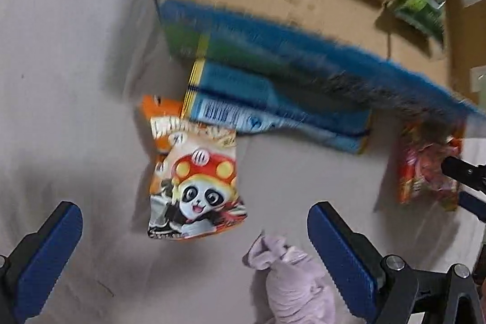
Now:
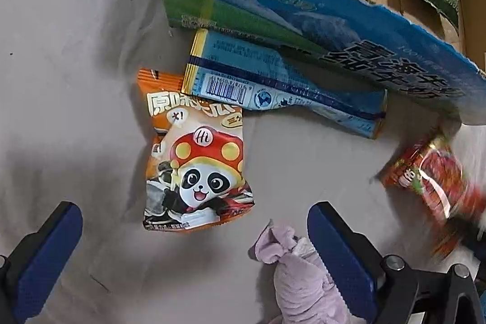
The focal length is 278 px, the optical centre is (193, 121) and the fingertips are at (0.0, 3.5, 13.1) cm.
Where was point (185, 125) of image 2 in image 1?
[184, 147]
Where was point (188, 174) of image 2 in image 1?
[187, 190]
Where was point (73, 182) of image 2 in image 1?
[82, 196]
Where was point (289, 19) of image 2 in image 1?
[276, 53]
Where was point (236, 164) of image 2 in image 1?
[230, 180]
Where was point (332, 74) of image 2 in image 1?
[319, 97]
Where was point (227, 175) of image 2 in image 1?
[222, 190]
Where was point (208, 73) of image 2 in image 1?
[205, 99]
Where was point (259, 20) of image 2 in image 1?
[250, 52]
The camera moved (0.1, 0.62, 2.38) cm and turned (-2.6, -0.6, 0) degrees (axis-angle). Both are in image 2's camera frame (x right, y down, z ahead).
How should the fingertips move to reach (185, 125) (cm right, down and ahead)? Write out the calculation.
In image 1: (184, 147)
Lens distortion: small
Corrected for the turn = (184, 147) rotated by (2.6, 0.6, 0) degrees = (187, 134)
Parallax in y = 134 − 125 = 9 px, too small to triangulate
Depth by eye ≈ 19.0 cm
Right of the camera = (x − centre x) × depth / focal length = (185 − 193) × 19.0 / 278 = -0.5 cm
Down from the camera = (y − centre y) × depth / focal length = (125 − 121) × 19.0 / 278 = 0.3 cm
Offset = (right, down, depth) − fingertips = (-0.5, 0.3, 19.0) − (0.0, 3.5, 13.1) = (-0.5, -3.2, 5.9) cm
Is that point where the fingertips would close? no
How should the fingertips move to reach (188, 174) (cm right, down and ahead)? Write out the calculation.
In image 1: (187, 190)
Lens distortion: small
Corrected for the turn = (187, 190) rotated by (2.6, 0.6, 0) degrees = (190, 177)
Parallax in y = 177 − 174 = 3 px, too small to triangulate
Depth by eye ≈ 18.4 cm
Right of the camera = (x − centre x) × depth / focal length = (188 − 193) × 18.4 / 278 = -0.3 cm
Down from the camera = (y − centre y) × depth / focal length = (174 − 121) × 18.4 / 278 = 3.5 cm
Offset = (right, down, depth) − fingertips = (-0.3, 3.5, 18.4) − (0.0, 3.5, 13.1) = (-0.3, 0.0, 5.3) cm
Is that point where the fingertips would close? no
